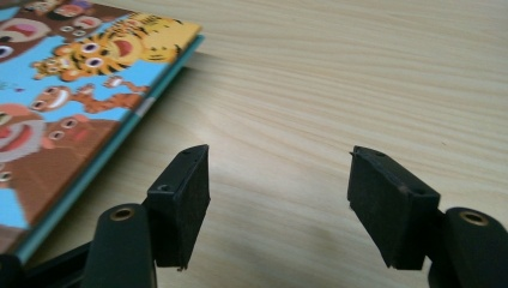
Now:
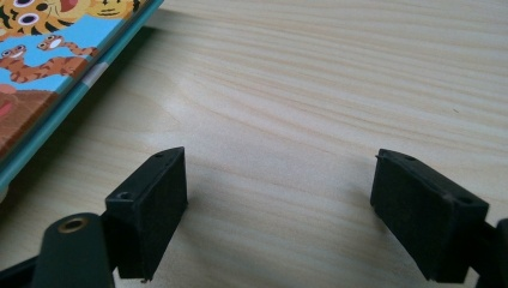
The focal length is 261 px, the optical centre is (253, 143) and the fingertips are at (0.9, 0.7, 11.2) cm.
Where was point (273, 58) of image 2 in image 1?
[287, 95]
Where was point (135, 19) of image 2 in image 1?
[176, 62]
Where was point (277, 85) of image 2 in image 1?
[291, 118]
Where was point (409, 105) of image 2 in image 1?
[403, 137]
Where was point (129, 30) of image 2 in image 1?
[172, 70]
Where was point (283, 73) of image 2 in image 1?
[296, 108]
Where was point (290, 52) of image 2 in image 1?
[302, 90]
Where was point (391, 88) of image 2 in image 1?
[388, 123]
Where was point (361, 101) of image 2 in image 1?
[363, 133]
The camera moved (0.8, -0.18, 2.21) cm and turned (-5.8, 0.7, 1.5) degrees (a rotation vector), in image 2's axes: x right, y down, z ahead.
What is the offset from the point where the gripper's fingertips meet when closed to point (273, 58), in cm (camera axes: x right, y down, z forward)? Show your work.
Same point in image 1: (287, 95)
Lens distortion: small
Without the rotation = (287, 95) rotated by (5.8, -0.7, -1.5) degrees = (283, 66)
Disparity in x = 283 − 273 = 10 px
Pixels from centre = 283 − 253 = 30 px
Depth = (focal length × move right − pixels from centre × move ahead) ÷ disparity = (261 × 0.8 − 30 × 2.21) ÷ 10 = (208.8 − 66.3) ÷ 10 = 142.5 ÷ 10 = 14.2 cm
Right of the camera = (x − centre x) × depth ÷ focal length = (273 − 253) × 14.2 ÷ 261 = 1.1 cm
Down from the camera = (y − centre y) × depth ÷ focal length = (58 − 143) × 14.2 ÷ 261 = -4.6 cm
Offset = (right, down, depth) − fingertips = (1.1, -4.6, 14.2) − (0.9, 0.7, 11.2) = (0.2, -5.3, 3.0) cm
Between the fingers? no
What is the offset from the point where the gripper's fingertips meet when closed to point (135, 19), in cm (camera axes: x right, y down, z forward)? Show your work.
Same point in image 1: (176, 62)
Lens distortion: small
Without the rotation = (176, 62) rotated by (5.8, -0.7, -1.5) degrees = (167, 34)
Disparity in x = 167 − 135 = 32 px
Pixels from centre = 167 − 253 = -86 px
Depth = (focal length × move right − pixels from centre × move ahead) ÷ disparity = (261 × 0.8 − (-86) × 2.21) ÷ 32 = (208.8 − (-190.06)) ÷ 32 = 398.86 ÷ 32 = 12.5 cm
Right of the camera = (x − centre x) × depth ÷ focal length = (135 − 253) × 12.5 ÷ 261 = -5.7 cm
Down from the camera = (y − centre y) × depth ÷ focal length = (19 − 143) × 12.5 ÷ 261 = -5.9 cm
Offset = (right, down, depth) − fingertips = (-5.7, -5.9, 12.5) − (0.9, 0.7, 11.2) = (-6.6, -6.6, 1.3) cm
Between the fingers? no
